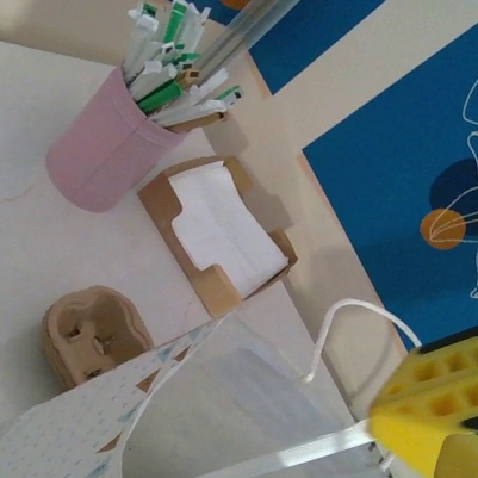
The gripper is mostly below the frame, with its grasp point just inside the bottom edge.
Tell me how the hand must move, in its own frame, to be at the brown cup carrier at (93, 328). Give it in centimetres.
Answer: Shift 10.8 cm left, 17.8 cm down and 34.9 cm forward.
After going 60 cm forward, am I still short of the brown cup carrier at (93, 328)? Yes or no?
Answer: no
